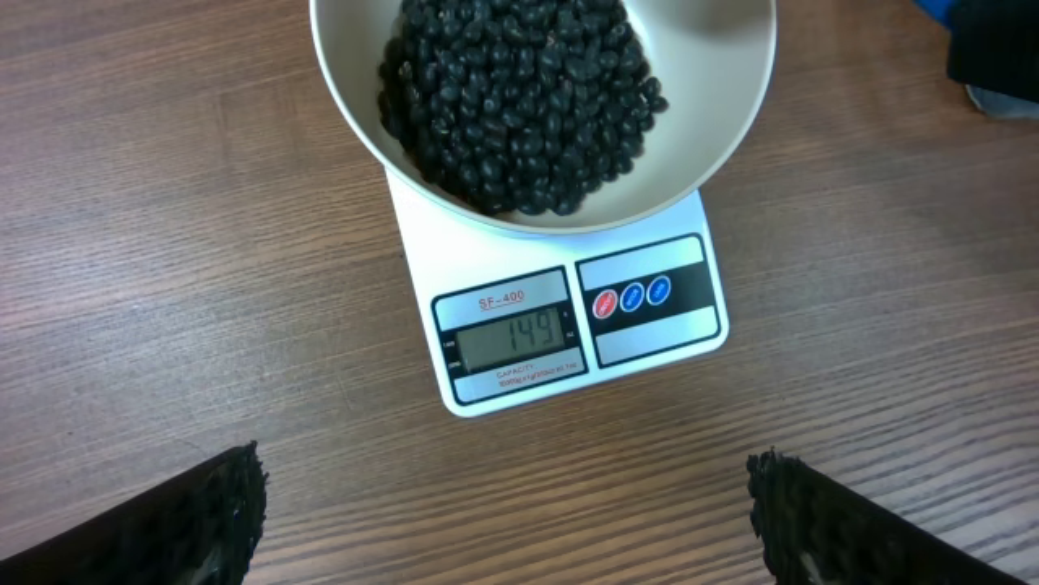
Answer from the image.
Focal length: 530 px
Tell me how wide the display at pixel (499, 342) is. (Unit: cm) Measured across, the display at pixel (499, 342) comes to 2.1cm.
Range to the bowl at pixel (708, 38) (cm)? The depth of the bowl at pixel (708, 38) is 22.7cm.
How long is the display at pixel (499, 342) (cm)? The longest visible dimension of the display at pixel (499, 342) is 5.1cm.
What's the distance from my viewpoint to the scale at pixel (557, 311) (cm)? In camera coordinates, the scale at pixel (557, 311) has a depth of 26.3cm.
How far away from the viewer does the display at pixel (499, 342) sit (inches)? The display at pixel (499, 342) is at a depth of 10.2in.
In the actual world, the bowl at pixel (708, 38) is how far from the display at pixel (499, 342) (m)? Measured point to point, the bowl at pixel (708, 38) and the display at pixel (499, 342) are 0.166m apart.
